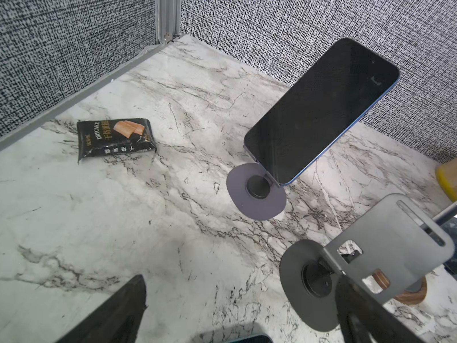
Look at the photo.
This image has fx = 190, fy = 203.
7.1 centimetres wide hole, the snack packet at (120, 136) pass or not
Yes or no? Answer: Yes
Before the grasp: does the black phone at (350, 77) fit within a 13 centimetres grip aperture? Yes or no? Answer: Yes
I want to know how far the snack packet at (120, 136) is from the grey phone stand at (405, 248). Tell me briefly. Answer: Looks like 28.3 centimetres.
